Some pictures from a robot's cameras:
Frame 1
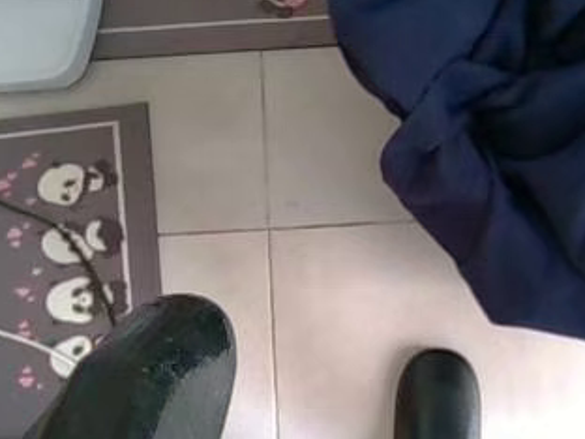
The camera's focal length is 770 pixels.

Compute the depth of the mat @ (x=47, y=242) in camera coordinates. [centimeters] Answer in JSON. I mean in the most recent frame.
{"answer_cm": 70.3}

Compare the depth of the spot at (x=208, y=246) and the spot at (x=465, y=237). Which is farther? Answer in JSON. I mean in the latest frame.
{"answer": "spot at (x=208, y=246)"}

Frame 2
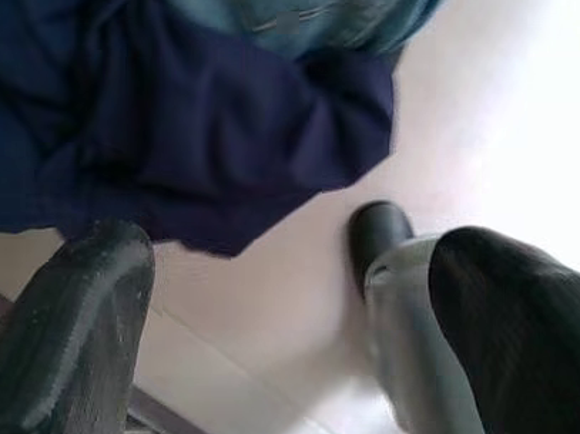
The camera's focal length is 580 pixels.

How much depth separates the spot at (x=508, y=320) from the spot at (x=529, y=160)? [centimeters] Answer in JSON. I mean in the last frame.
{"answer_cm": 53.6}

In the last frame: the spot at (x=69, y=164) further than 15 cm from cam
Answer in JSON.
{"answer": true}

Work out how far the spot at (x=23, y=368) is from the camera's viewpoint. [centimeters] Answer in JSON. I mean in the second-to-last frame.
{"answer_cm": 68.0}

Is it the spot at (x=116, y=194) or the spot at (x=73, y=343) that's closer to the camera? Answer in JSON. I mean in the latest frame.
{"answer": "spot at (x=73, y=343)"}

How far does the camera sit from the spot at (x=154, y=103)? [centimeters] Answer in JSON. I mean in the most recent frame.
{"answer_cm": 29.5}

